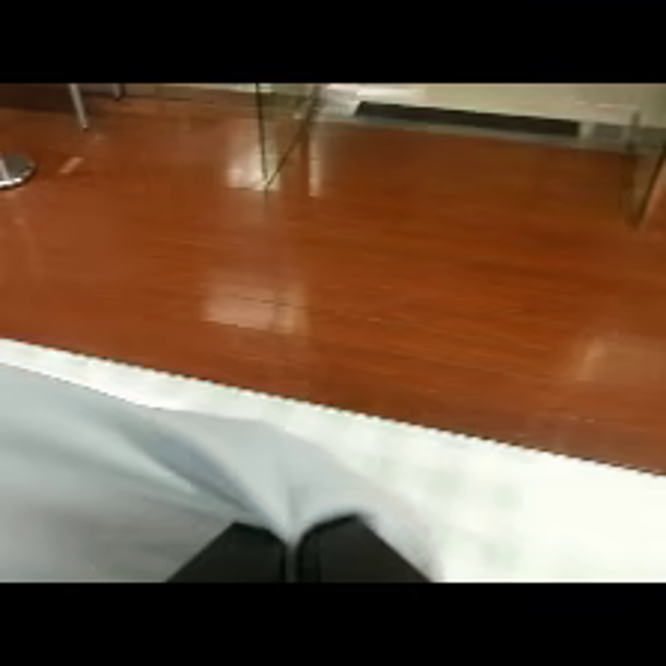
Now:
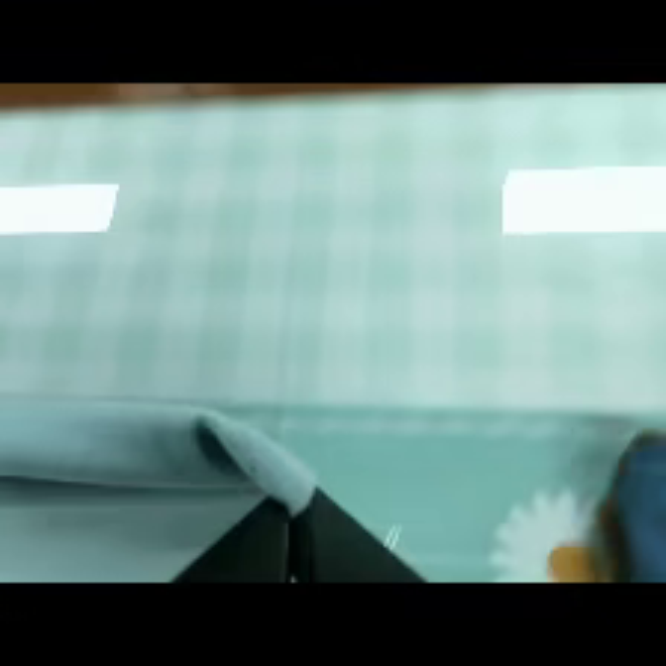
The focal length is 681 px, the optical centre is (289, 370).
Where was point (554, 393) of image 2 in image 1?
out of view
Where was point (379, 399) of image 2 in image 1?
out of view
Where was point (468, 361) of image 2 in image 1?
out of view
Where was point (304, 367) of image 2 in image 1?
out of view
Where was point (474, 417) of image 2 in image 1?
out of view
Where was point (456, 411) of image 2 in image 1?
out of view
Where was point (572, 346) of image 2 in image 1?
out of view
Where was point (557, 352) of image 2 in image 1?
out of view
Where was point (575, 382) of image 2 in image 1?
out of view
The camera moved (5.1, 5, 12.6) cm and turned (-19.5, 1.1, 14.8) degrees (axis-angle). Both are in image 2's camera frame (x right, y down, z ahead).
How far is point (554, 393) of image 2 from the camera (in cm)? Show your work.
Same point in image 1: out of view, so can't triangulate
Depth by eye: about 56.4 cm
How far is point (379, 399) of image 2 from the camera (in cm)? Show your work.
Same point in image 1: out of view, so can't triangulate
Depth by eye: about 58.9 cm
